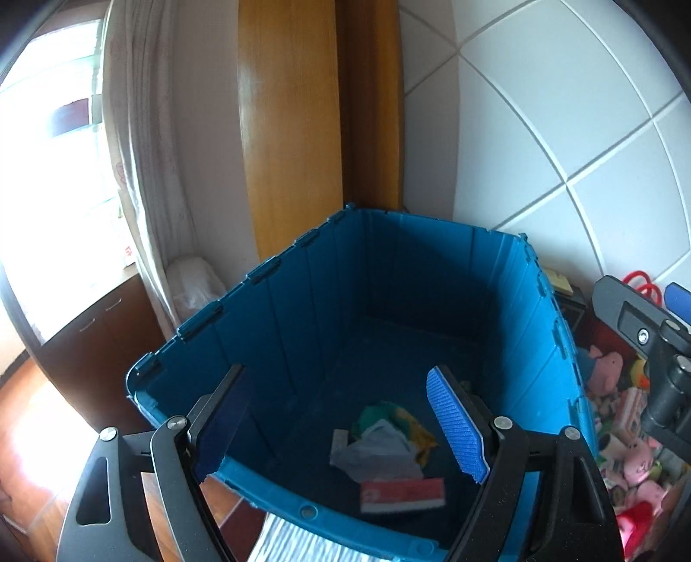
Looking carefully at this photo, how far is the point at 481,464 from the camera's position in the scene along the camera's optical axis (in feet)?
0.20

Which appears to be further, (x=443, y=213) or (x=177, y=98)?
(x=177, y=98)

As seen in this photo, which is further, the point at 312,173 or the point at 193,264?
the point at 193,264

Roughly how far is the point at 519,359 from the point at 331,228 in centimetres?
39.9

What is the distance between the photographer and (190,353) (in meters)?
0.25

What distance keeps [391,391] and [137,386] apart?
0.47 metres

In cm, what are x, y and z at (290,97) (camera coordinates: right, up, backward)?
(-12.1, 47.3, -50.2)

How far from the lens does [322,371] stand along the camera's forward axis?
545mm

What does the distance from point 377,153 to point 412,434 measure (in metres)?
0.59

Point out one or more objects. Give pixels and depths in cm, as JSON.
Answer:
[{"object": "blue container", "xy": [432, 276], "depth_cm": 60.8}]

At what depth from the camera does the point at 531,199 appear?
51.8cm

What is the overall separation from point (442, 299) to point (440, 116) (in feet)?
1.53

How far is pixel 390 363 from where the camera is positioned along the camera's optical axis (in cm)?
59.7

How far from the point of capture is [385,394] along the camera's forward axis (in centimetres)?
52.8

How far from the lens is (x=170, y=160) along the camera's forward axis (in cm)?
91.5

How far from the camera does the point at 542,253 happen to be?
0.57 meters

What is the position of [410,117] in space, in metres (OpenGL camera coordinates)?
(0.178, 0.452, -0.552)

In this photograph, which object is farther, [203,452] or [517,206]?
[517,206]
